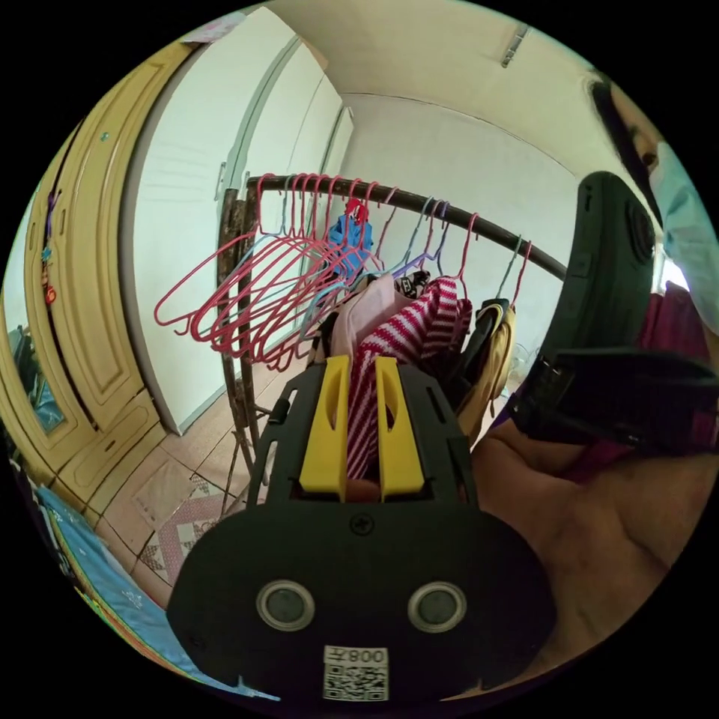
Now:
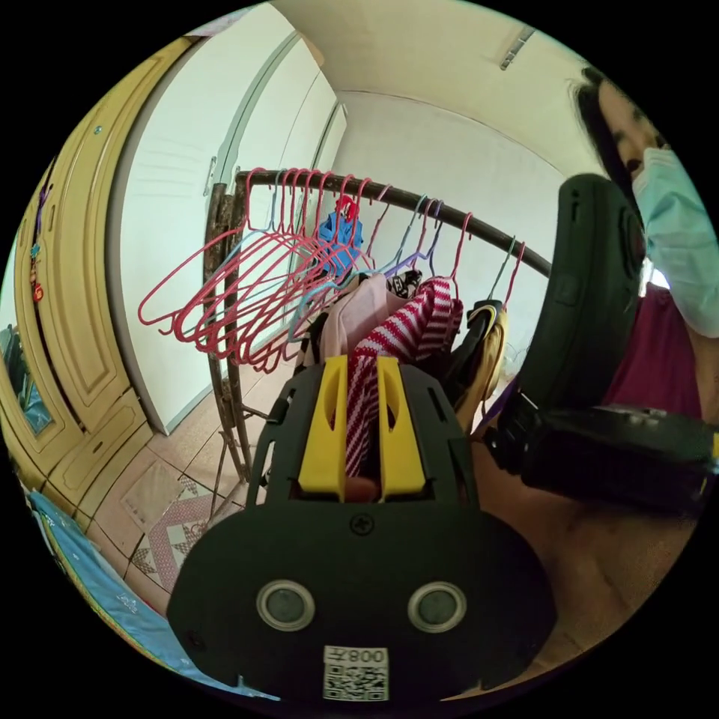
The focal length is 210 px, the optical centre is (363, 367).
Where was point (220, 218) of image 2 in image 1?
[232, 223]
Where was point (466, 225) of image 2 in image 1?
[472, 225]
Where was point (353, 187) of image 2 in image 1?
[360, 191]
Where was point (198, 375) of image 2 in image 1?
[212, 375]
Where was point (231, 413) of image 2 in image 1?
[244, 413]
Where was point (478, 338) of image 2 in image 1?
[484, 336]
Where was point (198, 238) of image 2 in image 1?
[211, 242]
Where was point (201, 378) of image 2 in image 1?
[215, 378]
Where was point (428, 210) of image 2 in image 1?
[435, 211]
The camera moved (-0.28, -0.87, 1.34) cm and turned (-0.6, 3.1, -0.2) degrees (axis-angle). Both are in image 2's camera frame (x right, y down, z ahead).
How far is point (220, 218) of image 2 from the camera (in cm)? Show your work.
Same point in image 1: (232, 223)
Lens distortion: too large to triangulate
Depth by eye ≈ 47.2 cm
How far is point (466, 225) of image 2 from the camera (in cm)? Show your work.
Same point in image 1: (472, 225)
Lens distortion: too large to triangulate
Depth by eye ≈ 43.0 cm
